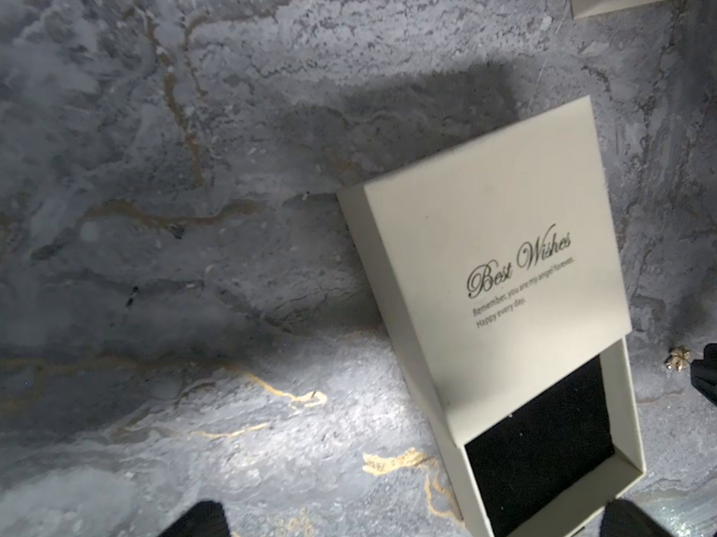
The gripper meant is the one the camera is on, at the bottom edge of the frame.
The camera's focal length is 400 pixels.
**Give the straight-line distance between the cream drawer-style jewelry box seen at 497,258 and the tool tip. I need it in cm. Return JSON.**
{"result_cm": 7.1}

